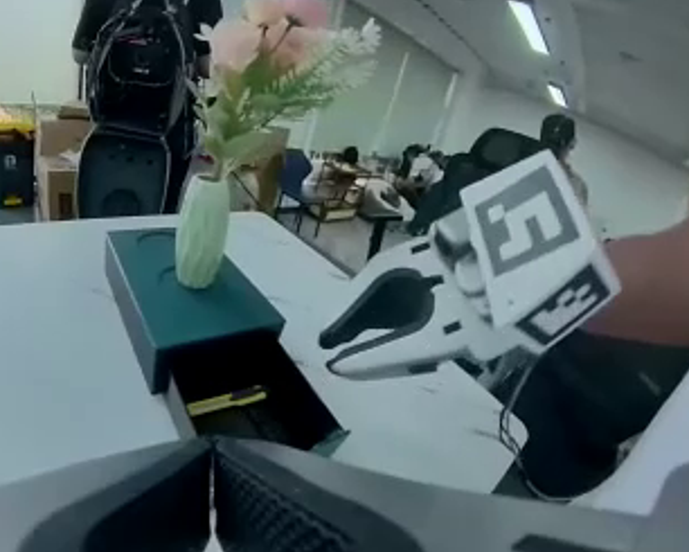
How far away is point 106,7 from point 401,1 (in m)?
4.02

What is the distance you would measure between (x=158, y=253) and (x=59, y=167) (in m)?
1.75

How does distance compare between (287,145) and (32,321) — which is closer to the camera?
(32,321)

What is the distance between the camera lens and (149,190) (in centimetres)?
107.2

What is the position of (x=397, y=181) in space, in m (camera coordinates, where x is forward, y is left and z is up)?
(4.993, -0.788, 1.333)

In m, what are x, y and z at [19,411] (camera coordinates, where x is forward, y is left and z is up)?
(0.198, 0.279, -0.130)

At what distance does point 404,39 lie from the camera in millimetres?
4061

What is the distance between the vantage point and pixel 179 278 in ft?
1.16

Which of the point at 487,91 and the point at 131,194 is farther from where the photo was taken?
the point at 487,91

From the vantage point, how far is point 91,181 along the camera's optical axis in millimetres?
936

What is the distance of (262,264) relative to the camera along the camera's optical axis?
607 millimetres

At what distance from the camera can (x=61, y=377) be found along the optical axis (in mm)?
250

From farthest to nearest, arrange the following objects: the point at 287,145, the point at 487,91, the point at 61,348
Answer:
the point at 487,91, the point at 287,145, the point at 61,348

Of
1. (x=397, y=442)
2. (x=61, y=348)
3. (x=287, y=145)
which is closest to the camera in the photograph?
(x=61, y=348)

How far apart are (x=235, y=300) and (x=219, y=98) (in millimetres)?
215

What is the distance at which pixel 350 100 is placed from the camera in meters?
3.94

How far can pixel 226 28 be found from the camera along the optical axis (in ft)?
0.79

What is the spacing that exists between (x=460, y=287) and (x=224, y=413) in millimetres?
240

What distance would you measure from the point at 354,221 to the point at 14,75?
3909 millimetres

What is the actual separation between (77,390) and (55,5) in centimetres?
292.1

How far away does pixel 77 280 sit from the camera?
370mm

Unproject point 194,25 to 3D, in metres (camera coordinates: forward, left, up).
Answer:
(0.909, 0.433, 0.854)
